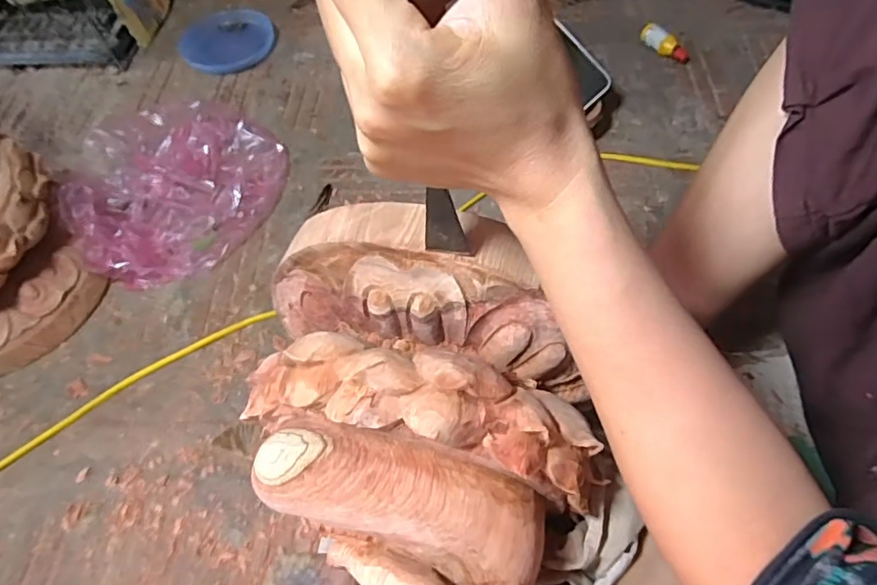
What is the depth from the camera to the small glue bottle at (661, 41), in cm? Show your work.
Edge pixels: (642, 28), (689, 60)
True size across the view ≈ 7.8 cm
Size in pixels = √((689 - 642)² + (60 - 28)²) = 57 px
Focal length ≈ 540 px
Depth = focal length × true size / size in pixels = 540 × 7.8 / 57 = 73.9 cm
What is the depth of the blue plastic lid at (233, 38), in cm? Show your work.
Edge pixels: (181, 57), (276, 28)
True size across the view ≈ 15.0 cm
Size in pixels = √((276 - 181)² + (57 - 28)²) = 99 px
Depth = focal length × true size / size in pixels = 540 × 15.0 / 99 = 81.8 cm
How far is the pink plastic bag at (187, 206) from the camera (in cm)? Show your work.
Edge pixels: (57, 188), (284, 188)
True size across the view ≈ 26.6 cm
Size in pixels = 284 - 57 = 227 px
Depth = focal length × true size / size in pixels = 540 × 26.6 / 227 = 63.3 cm
